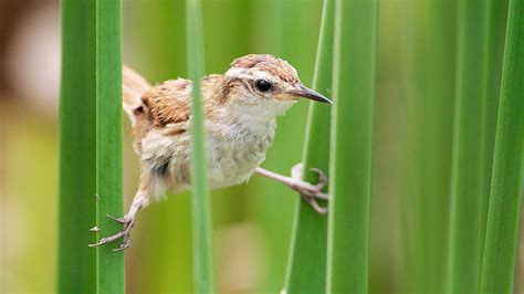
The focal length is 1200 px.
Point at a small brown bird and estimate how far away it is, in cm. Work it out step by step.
Position in the image: (224, 129)
Opposite edges: (92, 244), (315, 92)
Size in the image = √((315 - 92)² + (244 - 92)²) = 270 px
Real size ≈ 8.0 cm
Depth = focal length × real size / size in the image = 1200 × 8.0 / 270 = 35.6 cm
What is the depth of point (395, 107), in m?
0.53
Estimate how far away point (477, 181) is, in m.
0.34
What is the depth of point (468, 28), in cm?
33.3
